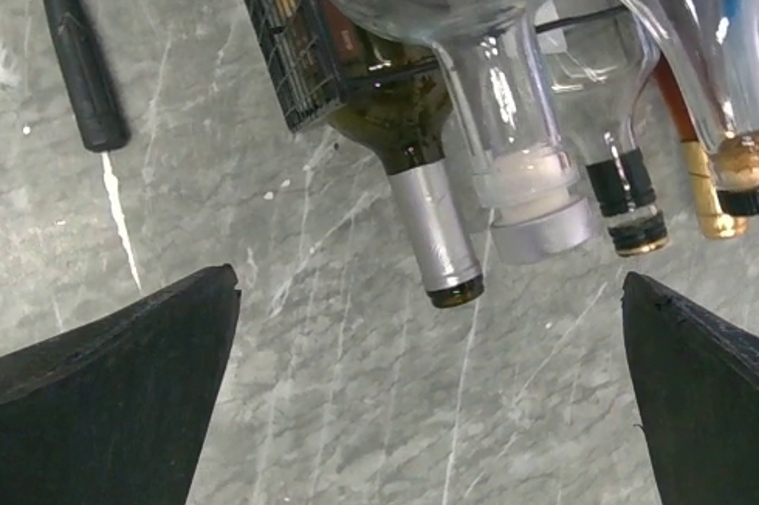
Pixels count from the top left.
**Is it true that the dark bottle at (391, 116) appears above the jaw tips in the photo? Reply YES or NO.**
YES.

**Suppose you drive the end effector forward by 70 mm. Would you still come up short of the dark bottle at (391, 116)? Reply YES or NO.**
YES.

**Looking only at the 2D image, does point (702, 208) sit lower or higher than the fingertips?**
Point (702, 208) is higher in the 2D image.

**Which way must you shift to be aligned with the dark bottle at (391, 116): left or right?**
Left, I think.

